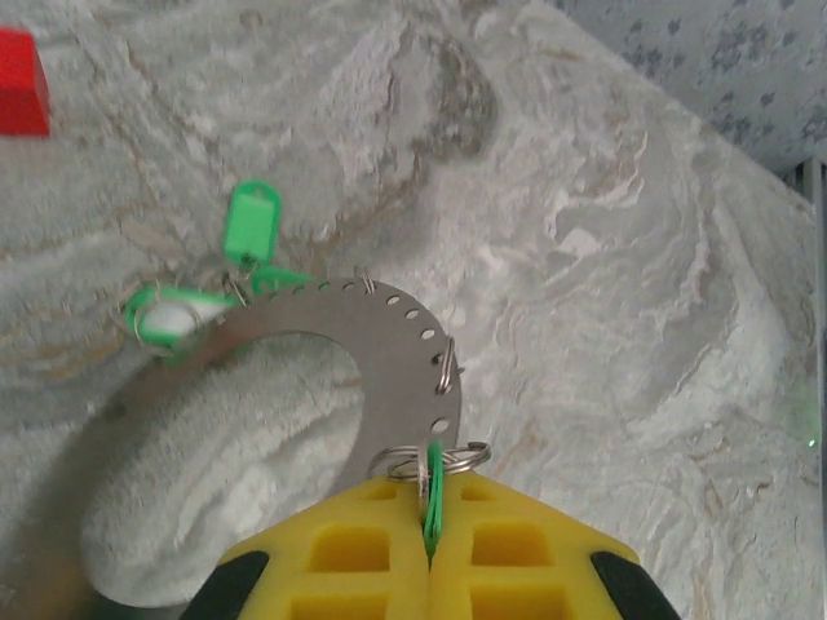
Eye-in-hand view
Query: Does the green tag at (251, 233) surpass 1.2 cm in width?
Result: Yes
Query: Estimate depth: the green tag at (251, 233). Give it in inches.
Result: 8.7 in
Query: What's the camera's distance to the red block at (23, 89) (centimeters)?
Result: 19.2 cm
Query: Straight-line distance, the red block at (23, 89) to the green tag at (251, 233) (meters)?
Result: 0.097 m
